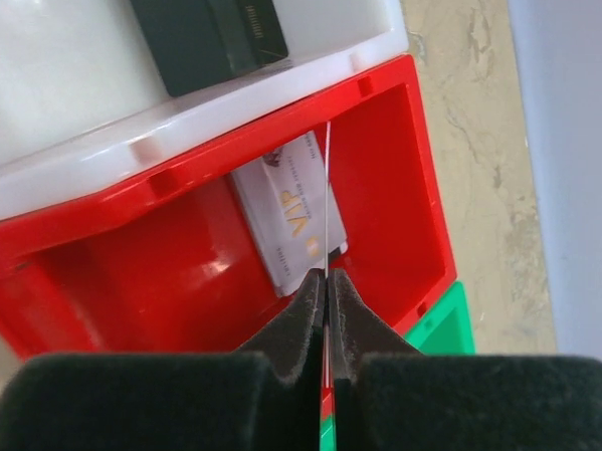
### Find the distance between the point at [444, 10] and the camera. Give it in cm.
32.2 cm.

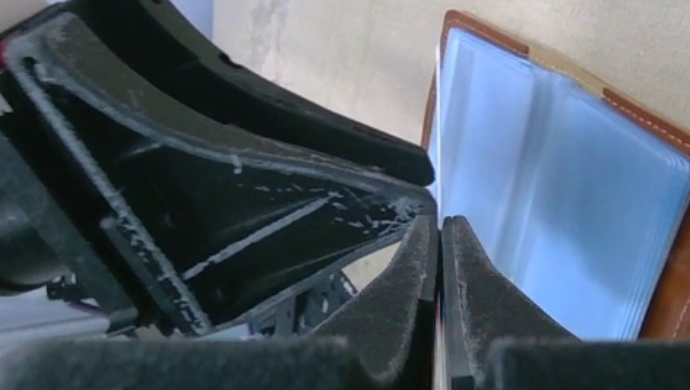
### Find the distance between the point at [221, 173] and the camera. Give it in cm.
19.1 cm.

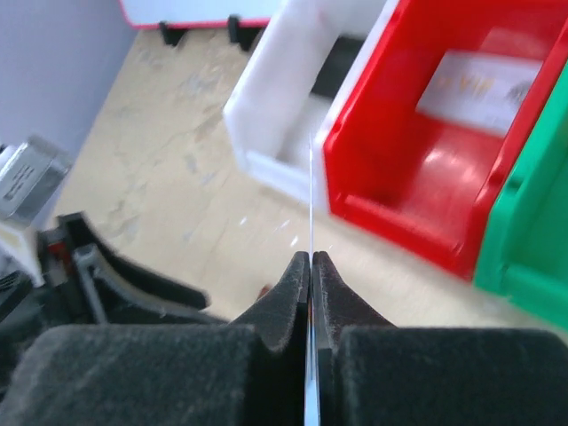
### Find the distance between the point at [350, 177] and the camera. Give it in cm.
28.9 cm.

